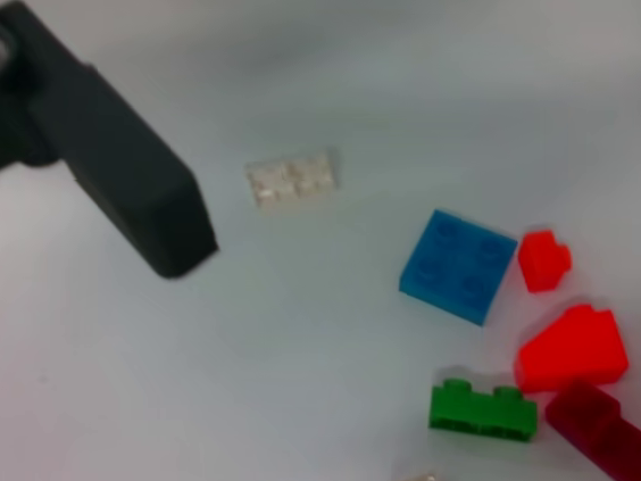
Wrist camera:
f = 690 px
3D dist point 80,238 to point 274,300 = 3 inches
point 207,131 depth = 11 inches
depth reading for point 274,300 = 10 inches
